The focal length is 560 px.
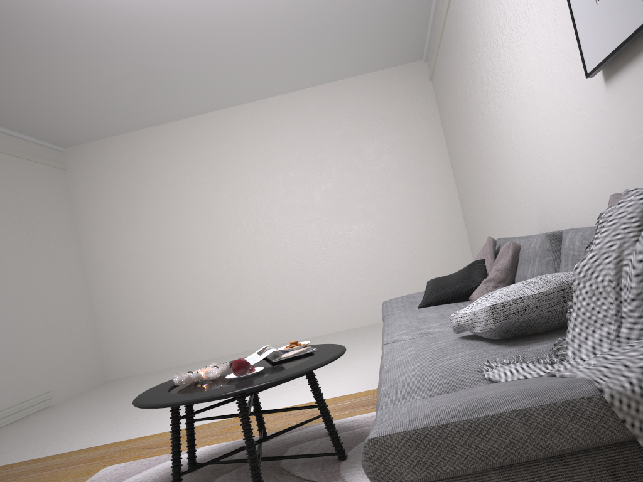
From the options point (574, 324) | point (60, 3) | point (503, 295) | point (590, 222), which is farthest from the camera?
point (60, 3)

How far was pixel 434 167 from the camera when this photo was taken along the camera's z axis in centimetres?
719

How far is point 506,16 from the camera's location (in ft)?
11.4

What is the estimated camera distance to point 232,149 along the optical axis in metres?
7.41

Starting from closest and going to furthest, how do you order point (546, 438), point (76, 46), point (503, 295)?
1. point (546, 438)
2. point (503, 295)
3. point (76, 46)

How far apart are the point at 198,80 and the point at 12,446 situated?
13.2 ft

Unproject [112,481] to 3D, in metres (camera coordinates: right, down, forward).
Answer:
(-1.14, 1.18, 2.75)

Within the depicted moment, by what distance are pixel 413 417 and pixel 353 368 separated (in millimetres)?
3501

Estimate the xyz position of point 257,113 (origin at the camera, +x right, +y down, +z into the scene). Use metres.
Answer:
(-1.14, -1.70, 7.39)

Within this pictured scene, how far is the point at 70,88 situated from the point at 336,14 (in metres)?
2.83

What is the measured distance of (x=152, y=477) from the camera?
267 centimetres

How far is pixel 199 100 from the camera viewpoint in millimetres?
6904

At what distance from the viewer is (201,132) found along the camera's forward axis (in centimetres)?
745

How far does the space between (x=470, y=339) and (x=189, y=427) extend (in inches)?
56.8

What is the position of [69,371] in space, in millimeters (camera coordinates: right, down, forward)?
(-3288, 1562, 6669)

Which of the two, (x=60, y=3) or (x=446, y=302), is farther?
(x=60, y=3)

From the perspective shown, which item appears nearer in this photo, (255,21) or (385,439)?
(385,439)

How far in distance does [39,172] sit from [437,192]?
16.5ft

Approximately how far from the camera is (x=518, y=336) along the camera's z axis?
1806 millimetres

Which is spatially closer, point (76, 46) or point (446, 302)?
point (446, 302)

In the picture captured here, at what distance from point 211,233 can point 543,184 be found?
494 centimetres

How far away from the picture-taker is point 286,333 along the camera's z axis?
7.29 metres

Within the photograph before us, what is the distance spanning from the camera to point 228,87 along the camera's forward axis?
6697 mm
